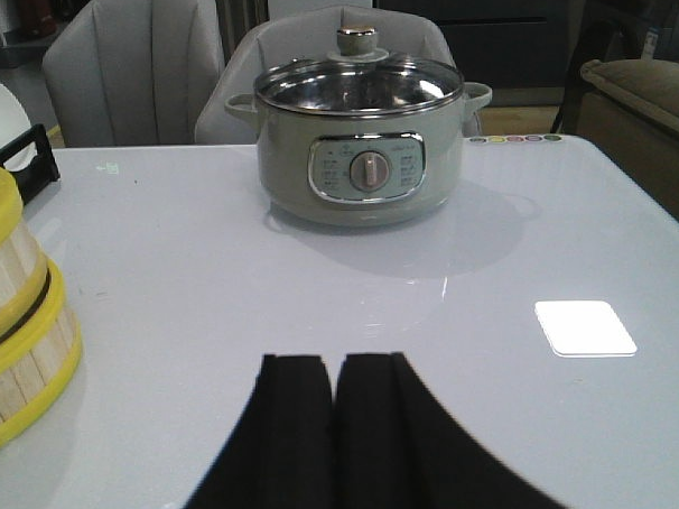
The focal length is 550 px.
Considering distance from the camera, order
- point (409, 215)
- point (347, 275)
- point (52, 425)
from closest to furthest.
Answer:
point (52, 425), point (347, 275), point (409, 215)

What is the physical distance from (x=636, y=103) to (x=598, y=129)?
0.189 m

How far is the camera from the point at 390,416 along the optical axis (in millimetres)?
105

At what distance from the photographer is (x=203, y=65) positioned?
4.347 ft

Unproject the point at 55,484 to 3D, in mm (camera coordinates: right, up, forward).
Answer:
(-183, -148, 356)

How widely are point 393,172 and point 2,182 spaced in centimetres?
34.1

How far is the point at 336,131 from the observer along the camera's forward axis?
1.779 feet

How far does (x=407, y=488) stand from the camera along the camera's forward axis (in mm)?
88

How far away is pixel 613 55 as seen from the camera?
1824 mm

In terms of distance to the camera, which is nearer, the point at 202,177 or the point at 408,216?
the point at 408,216

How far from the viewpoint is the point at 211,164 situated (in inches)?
31.35

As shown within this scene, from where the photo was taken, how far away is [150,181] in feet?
2.467

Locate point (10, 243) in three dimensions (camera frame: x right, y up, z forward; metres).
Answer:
(-0.229, 0.007, 0.383)

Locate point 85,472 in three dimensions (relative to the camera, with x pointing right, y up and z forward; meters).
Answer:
(-0.166, -0.142, 0.363)

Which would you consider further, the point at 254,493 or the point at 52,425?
the point at 52,425

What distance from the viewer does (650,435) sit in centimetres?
38.0

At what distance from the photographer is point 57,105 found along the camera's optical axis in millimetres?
1420

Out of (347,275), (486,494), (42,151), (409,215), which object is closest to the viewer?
(486,494)

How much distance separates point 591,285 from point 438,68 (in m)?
0.293

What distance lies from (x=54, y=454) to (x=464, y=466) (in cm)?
37.4

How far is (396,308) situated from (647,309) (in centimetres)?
21.9

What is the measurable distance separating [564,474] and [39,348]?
36.6 cm

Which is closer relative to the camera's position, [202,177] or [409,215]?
[409,215]
